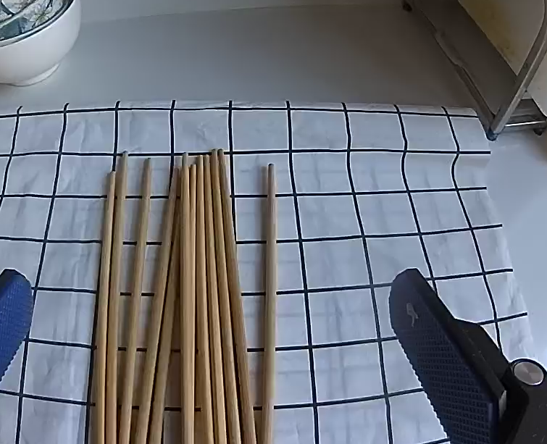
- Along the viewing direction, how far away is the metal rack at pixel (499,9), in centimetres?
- 33.8 cm
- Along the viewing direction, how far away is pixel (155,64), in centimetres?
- 40.9 cm
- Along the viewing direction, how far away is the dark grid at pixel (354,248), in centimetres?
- 32.4 cm
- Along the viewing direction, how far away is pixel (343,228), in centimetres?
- 33.2 cm
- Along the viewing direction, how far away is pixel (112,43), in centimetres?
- 42.1 cm
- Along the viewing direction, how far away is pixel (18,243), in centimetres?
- 29.7 cm
